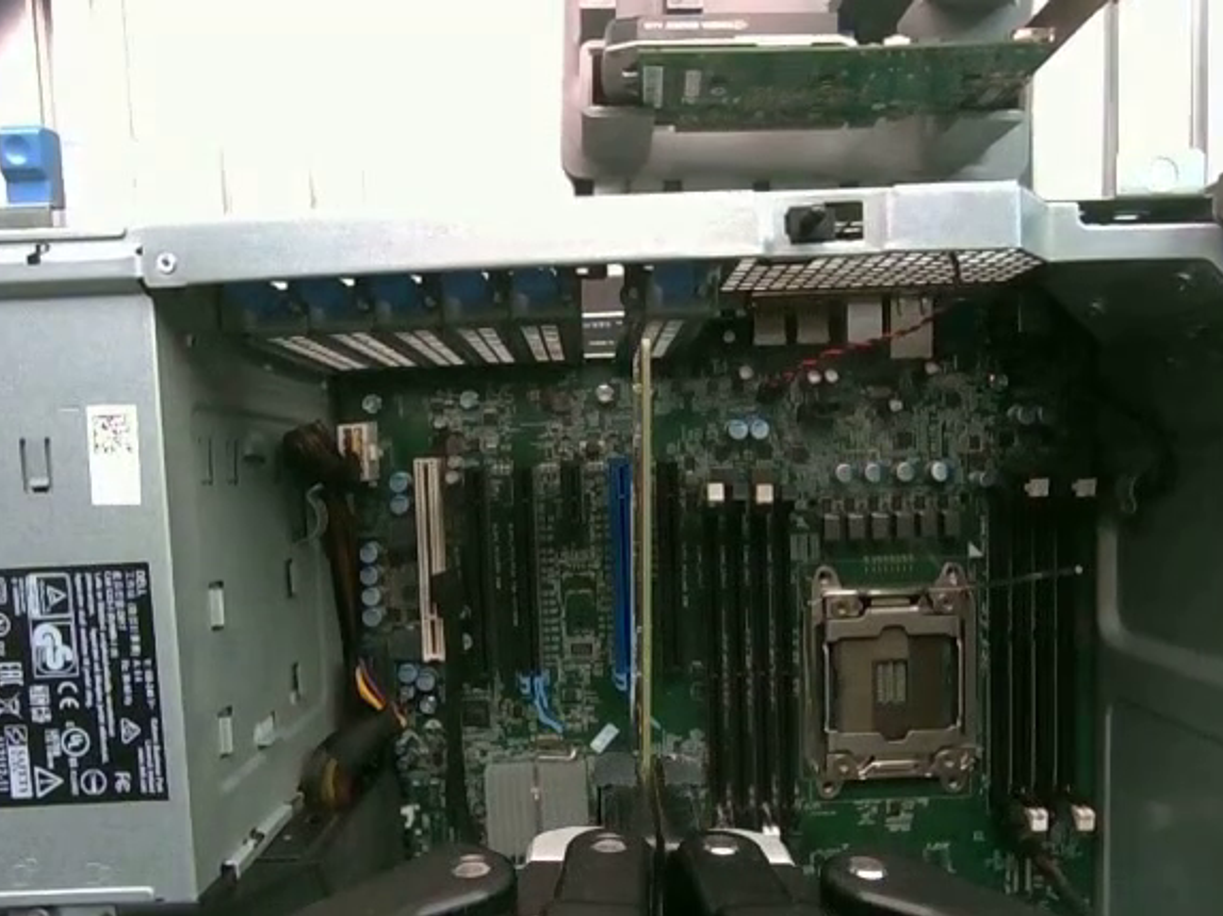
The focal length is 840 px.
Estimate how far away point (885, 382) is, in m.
0.364
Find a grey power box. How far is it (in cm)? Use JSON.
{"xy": [45, 382], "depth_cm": 21.7}
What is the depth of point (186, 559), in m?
0.231
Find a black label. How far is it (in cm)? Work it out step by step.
Location: (60, 680)
Edge pixels: (53, 567), (76, 804)
Size in the image = √((76 − 53)² + (804 − 567)²) = 238 px
Actual size ≈ 6.4 cm
Depth = focal length × actual size ÷ size in the image = 840 × 6.4 ÷ 238 = 22.6 cm
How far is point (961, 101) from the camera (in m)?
0.330
